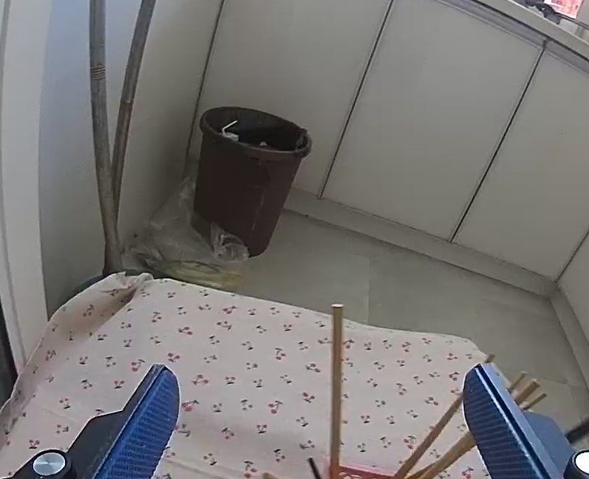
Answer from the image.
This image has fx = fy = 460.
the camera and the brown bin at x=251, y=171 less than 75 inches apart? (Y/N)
Y.
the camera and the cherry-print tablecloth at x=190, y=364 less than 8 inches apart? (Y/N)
N.
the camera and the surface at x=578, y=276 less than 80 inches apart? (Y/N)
Y.
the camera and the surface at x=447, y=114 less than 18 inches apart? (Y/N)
N.
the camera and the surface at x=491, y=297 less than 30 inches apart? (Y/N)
N.
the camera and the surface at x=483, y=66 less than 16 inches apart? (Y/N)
N.
